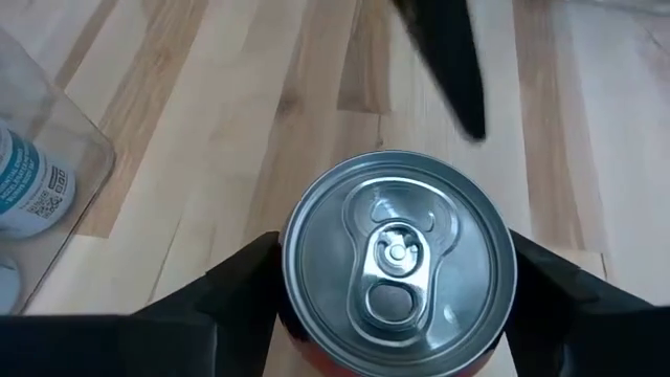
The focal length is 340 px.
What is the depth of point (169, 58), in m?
0.280
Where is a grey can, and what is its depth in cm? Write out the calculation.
Position in the image: (399, 261)
Edges: (283, 263), (515, 263)
Size in pixels = 515 - 283 = 232 px
Physical size ≈ 5.5 cm
Depth = focal length * physical size / size in pixels = 340 * 5.5 / 232 = 8.1 cm
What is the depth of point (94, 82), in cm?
27.4
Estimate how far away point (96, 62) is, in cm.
28.3
